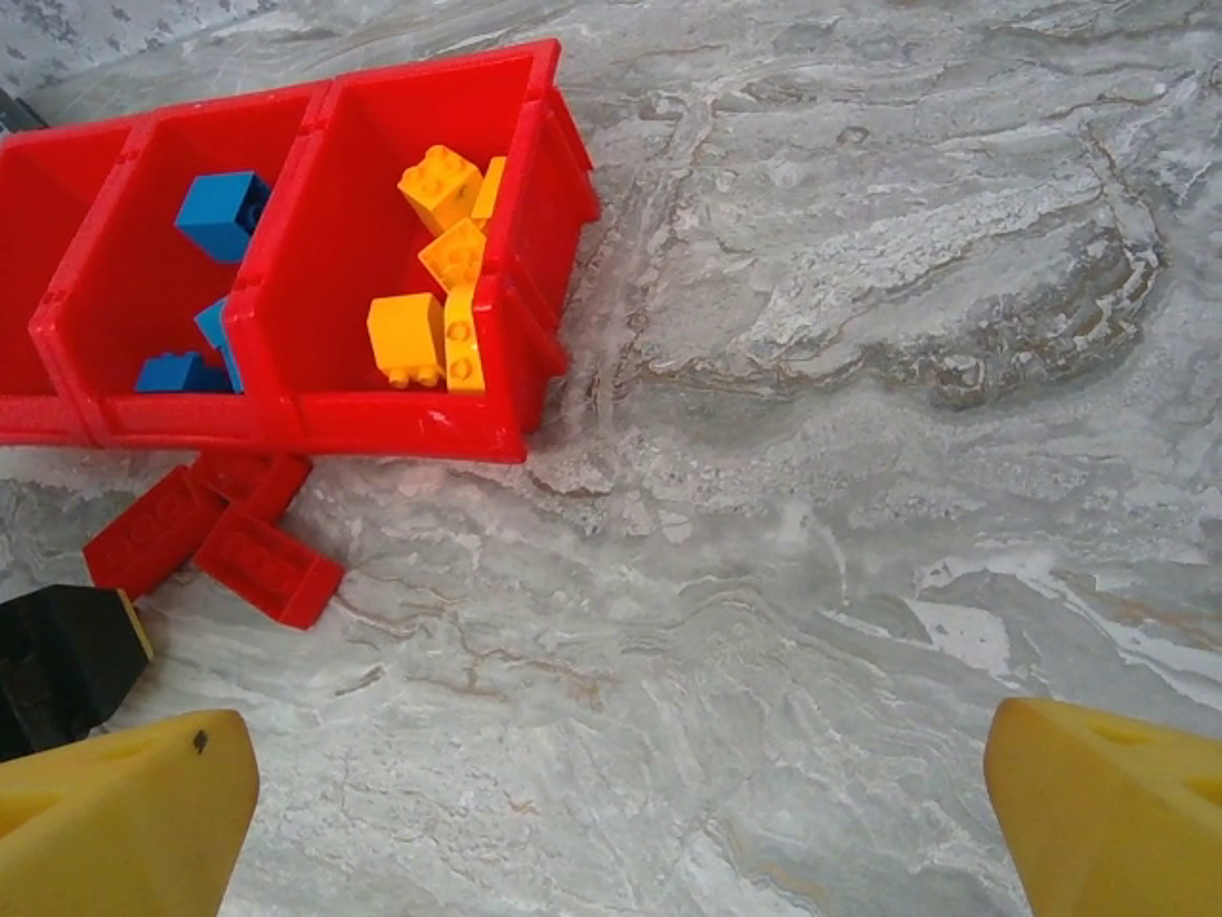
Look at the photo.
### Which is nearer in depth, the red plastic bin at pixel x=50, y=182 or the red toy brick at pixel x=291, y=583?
red toy brick

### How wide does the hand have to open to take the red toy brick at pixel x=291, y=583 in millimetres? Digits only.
32

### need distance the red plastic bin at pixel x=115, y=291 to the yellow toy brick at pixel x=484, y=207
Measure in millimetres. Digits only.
195

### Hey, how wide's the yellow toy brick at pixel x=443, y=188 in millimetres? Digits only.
35

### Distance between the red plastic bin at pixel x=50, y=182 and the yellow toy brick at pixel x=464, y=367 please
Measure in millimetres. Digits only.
331

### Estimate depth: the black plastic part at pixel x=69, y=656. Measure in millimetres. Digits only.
294

